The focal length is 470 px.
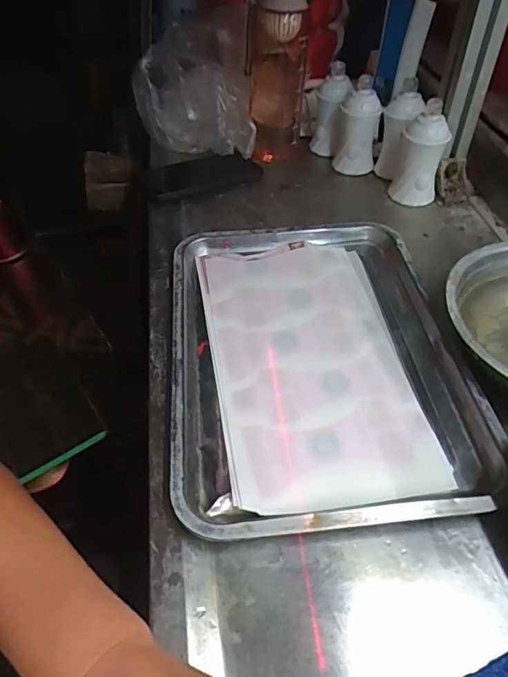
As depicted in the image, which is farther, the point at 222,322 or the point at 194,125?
the point at 194,125

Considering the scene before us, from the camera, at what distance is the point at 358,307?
474mm

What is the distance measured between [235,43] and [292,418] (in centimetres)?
53.2

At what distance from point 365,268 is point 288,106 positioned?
0.29m

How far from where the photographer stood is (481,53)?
0.53 meters

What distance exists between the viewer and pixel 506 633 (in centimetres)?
29.3

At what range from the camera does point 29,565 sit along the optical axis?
0.807 ft

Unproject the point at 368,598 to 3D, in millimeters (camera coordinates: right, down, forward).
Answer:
(74, 170, 304)

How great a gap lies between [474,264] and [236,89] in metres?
0.43

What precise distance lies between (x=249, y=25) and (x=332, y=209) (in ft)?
0.86

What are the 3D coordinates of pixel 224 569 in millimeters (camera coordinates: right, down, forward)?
(-20, 156, 315)

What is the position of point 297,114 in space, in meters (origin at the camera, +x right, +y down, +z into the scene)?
(0.061, -0.318, 0.664)

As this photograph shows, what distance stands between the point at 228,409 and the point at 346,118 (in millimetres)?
464

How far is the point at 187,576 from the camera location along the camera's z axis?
1.008ft

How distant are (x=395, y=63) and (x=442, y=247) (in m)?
0.38

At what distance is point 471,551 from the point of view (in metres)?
0.32

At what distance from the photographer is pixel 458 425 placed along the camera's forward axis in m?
0.38

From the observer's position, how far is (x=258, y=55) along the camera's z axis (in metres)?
0.63

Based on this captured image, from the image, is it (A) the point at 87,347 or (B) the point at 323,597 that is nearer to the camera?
(B) the point at 323,597

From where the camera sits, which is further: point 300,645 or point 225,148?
point 225,148

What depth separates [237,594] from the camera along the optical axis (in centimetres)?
30.5

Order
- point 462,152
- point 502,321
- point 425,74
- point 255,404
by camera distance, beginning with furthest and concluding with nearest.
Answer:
point 425,74
point 462,152
point 502,321
point 255,404

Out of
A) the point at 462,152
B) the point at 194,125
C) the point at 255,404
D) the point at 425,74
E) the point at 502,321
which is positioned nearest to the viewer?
the point at 255,404
